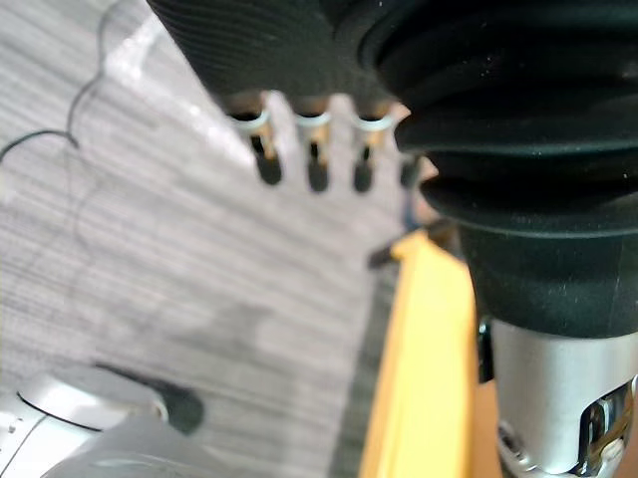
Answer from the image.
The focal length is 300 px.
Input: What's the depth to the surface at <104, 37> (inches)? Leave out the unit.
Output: 24.5
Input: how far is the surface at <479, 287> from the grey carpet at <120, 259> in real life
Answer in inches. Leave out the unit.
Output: 23.6
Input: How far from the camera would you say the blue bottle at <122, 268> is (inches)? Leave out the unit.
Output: Not found
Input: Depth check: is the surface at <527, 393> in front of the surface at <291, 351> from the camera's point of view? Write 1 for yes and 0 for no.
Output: 1
